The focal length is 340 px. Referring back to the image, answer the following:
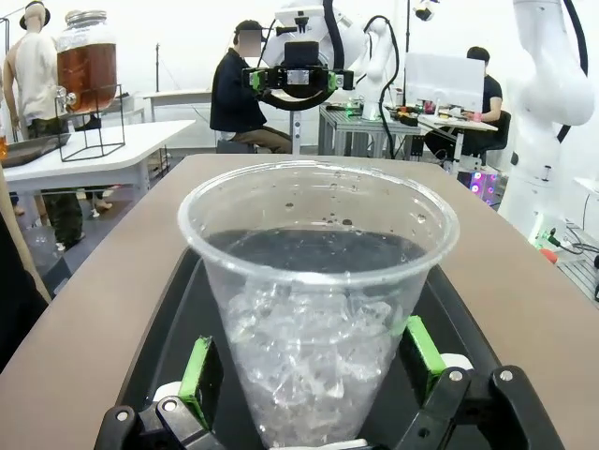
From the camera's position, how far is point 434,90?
2.15 m

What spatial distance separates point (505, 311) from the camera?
29.8 centimetres

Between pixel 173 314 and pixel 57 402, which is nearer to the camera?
pixel 57 402

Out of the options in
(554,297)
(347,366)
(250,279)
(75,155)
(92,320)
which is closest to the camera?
(250,279)

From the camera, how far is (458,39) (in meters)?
3.20

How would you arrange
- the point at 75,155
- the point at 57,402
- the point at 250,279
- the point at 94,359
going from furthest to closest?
the point at 75,155
the point at 94,359
the point at 57,402
the point at 250,279

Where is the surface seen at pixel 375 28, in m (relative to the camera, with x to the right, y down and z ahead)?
(0.446, -1.413, 1.880)

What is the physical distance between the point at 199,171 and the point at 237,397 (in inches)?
20.33

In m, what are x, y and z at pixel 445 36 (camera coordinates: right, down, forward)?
(1.606, -2.413, 3.185)

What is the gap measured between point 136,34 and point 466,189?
13.353ft

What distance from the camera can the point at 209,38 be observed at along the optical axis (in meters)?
3.22

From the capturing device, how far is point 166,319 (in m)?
0.26

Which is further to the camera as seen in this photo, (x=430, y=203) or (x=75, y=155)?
(x=75, y=155)

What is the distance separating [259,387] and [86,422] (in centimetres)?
15.6

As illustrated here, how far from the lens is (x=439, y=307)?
0.987 ft

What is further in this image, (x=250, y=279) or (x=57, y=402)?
(x=57, y=402)

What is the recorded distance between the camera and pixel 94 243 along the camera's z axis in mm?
2071

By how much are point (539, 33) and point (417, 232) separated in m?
0.64

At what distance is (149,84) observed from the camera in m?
3.41

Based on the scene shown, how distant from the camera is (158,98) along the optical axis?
3007 mm

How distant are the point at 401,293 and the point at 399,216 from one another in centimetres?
5.0

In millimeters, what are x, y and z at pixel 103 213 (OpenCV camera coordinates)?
(-1726, -257, 2485)

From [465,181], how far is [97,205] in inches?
121.14
